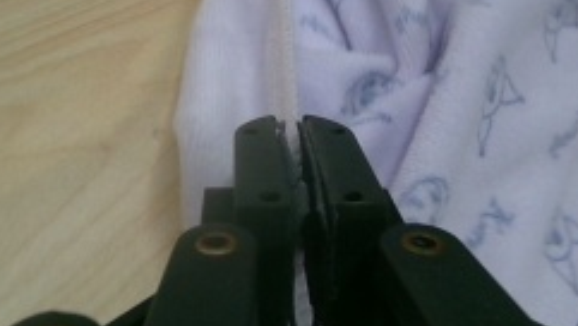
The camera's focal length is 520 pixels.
What's the camera-distance offset of the spot at (416,207) beyond the spot at (267,226)? Give it in centimeters. Format: JSON -> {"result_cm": 6.5}
What's the camera-distance offset of the spot at (368,70) beyond the spot at (399,243)? Give it in centimeters. Format: JSON -> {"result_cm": 9.3}
From the camera, how far is the spot at (17,20)? Give it in centimeters. Format: JSON -> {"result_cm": 13.5}
Say how far the spot at (17,20) is from the spot at (164,159). Give it in centimeters. Format: JSON -> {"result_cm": 5.8}
From where this photo was taken, how far away is the spot at (101,133)? Give it in centimeters. Format: JSON -> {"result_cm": 13.2}
what is distance of the spot at (164,159) to the camera
Give it in centimeters. Format: JSON -> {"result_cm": 13.1}
